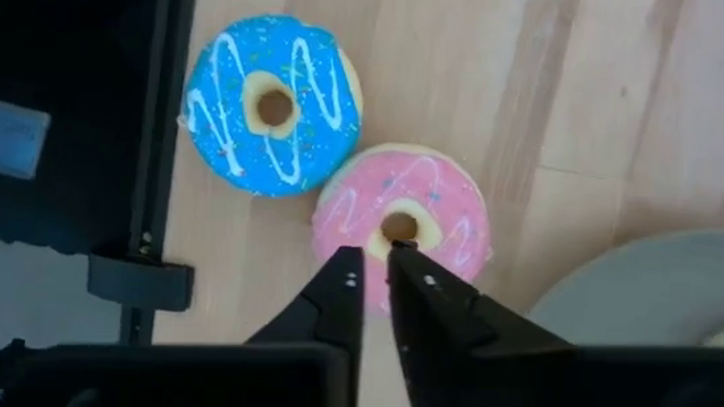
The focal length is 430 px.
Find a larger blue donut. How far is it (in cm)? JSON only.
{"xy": [271, 53], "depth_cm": 18.7}
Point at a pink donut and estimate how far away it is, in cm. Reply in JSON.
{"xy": [403, 180], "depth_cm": 19.0}
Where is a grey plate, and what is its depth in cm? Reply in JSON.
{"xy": [662, 292], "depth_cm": 21.4}
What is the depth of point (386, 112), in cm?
21.7
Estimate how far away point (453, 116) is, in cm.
21.4
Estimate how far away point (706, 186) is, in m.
0.208
